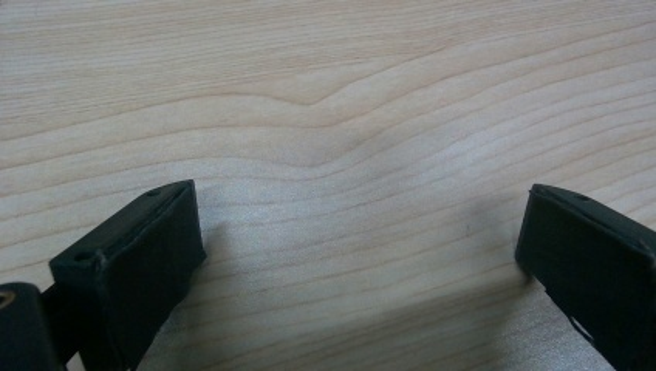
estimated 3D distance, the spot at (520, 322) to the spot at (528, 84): 9 cm
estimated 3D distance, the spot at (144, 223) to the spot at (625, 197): 15 cm
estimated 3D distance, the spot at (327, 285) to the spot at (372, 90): 8 cm
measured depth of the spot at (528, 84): 13 cm
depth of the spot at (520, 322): 10 cm
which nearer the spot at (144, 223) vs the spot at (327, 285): the spot at (144, 223)
